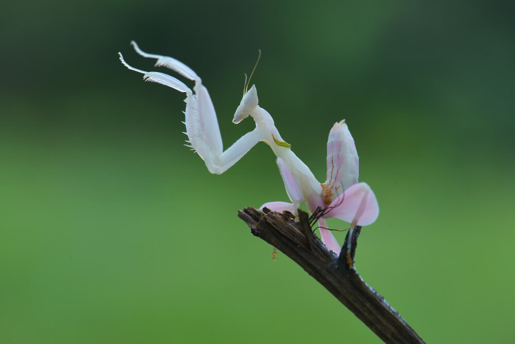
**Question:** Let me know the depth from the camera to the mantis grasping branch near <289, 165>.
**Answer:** 14.7cm

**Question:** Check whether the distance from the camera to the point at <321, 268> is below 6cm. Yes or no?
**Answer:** no

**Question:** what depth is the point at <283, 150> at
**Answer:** 14.8cm

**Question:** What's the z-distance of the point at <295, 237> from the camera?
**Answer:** 13.3cm

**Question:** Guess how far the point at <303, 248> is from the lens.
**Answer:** 13.3cm

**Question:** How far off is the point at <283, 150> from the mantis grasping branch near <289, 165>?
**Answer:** 0.3cm

